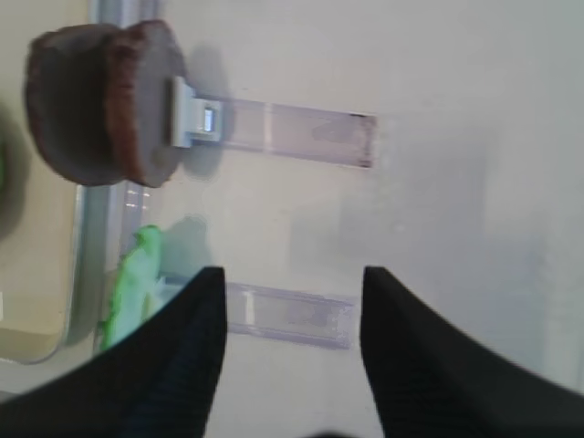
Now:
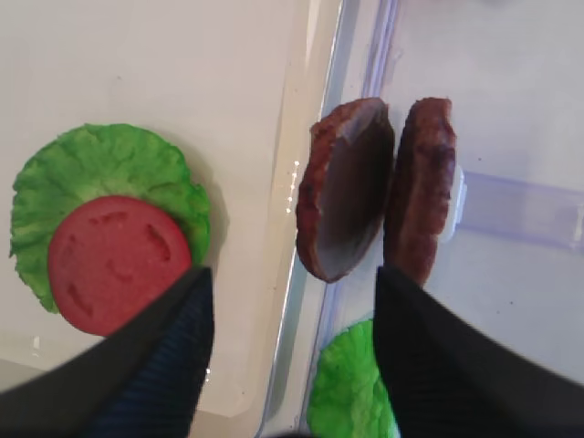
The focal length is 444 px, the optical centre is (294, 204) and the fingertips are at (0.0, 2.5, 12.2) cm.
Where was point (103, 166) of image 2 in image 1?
out of view
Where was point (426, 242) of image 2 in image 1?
[124, 130]
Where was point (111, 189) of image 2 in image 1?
out of view
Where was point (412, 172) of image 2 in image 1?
[105, 70]
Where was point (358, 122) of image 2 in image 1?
[77, 40]
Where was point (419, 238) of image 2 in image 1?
[118, 128]
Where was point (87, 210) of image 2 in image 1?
out of view
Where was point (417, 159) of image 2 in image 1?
[108, 60]
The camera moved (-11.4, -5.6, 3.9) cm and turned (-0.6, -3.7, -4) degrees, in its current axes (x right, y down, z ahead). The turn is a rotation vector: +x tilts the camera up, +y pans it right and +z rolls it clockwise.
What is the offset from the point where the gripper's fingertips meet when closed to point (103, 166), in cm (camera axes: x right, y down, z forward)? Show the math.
Match in image 1: out of view, so can't triangulate
Depth ~ 25.8 cm
Right of the camera = (x - centre x) * depth / focal length = (103 - 294) * 25.8 / 444 = -11.1 cm
Down from the camera = (y - centre y) * depth / focal length = (166 - 204) * 25.8 / 444 = -2.2 cm
Offset = (right, down, depth) - fingertips = (-11.1, -2.2, 25.8) - (0.0, 2.5, 12.2) = (-11.1, -4.7, 13.6) cm
Between the fingers? no
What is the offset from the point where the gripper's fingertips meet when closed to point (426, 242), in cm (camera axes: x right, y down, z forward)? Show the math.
Match in image 1: (124, 130)
Lens distortion: small
Without the rotation = (124, 130) rotated by (0.6, 3.7, 4) degrees = (161, 116)
Shift in x = 161 - 426 = -265 px
Pixels from centre = 161 - 294 = -133 px
Depth = (focal length * move right - pixels from centre * move ahead) / shift = (444 * (-11.4) - (-133) * 3.9) / (-265) = (-5061.6 - (-518.7)) / (-265) = -4542.9 / (-265) = 17.1 cm
Right of the camera = (x - centre x) * depth / focal length = (426 - 294) * 17.1 / 444 = 5.1 cm
Down from the camera = (y - centre y) * depth / focal length = (242 - 204) * 17.1 / 444 = 1.5 cm
Offset = (right, down, depth) - fingertips = (5.1, 1.5, 17.1) - (0.0, 2.5, 12.2) = (5.1, -1.0, 4.9) cm
Between the fingers? no
